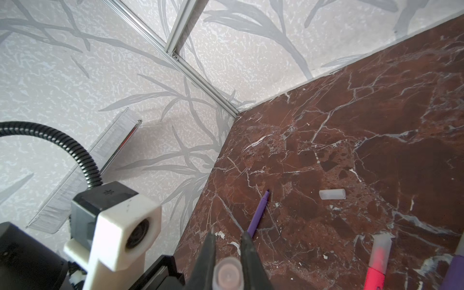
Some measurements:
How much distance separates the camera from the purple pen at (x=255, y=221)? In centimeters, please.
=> Around 36.8 cm.
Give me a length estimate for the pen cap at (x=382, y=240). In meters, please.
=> Around 0.045 m.
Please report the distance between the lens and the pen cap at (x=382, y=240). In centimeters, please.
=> Around 20.7 cm.
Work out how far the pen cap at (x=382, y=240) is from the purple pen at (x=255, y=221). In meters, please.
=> Around 0.214 m.
